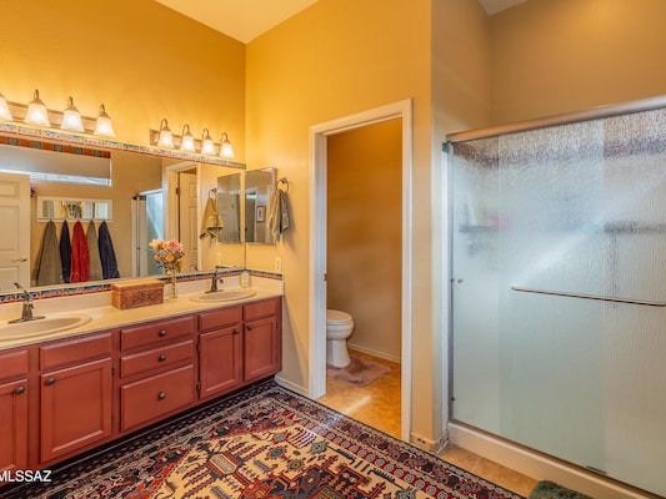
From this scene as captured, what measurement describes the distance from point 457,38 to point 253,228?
7.19ft

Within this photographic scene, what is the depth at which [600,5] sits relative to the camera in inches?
90.6

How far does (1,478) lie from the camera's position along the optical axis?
1.76 meters

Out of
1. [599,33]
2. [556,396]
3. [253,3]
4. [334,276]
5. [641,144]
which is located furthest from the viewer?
[334,276]

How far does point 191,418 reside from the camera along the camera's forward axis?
2523 millimetres

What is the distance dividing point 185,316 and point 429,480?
1807mm

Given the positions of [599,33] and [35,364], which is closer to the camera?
[35,364]

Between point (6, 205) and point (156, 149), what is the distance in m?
1.00

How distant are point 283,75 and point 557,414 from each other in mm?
3127

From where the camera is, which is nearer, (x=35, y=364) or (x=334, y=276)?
(x=35, y=364)

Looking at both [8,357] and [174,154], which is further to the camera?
[174,154]

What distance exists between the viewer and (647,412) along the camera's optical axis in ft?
5.31

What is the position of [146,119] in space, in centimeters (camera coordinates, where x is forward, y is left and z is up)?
(279, 143, 101)

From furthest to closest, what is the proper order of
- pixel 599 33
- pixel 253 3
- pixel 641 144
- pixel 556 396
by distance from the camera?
pixel 253 3 → pixel 599 33 → pixel 556 396 → pixel 641 144

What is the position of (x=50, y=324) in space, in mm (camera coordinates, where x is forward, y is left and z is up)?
(2194, 1686, -453)

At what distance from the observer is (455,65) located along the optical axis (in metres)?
2.31

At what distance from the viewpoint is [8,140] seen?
2.20m

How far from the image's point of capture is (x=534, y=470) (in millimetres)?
1901

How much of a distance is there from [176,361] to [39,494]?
2.82 feet

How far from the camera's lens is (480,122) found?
2.69 metres

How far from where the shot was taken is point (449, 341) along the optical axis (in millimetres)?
2276

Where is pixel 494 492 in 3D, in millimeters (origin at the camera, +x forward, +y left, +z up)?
(1781, -834, -1253)

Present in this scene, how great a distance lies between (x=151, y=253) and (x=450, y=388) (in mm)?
2407
